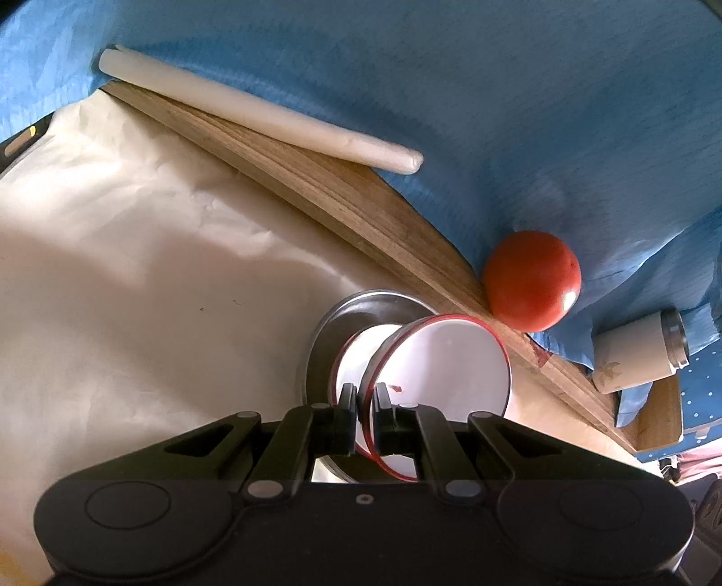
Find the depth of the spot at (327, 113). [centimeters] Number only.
20.6
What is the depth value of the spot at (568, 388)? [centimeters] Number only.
25.8
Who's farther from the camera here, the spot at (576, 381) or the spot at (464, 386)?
spot at (576, 381)
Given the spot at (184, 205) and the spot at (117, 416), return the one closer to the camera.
spot at (117, 416)
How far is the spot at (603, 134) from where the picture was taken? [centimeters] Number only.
14.4
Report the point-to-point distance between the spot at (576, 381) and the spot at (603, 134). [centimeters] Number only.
22.2
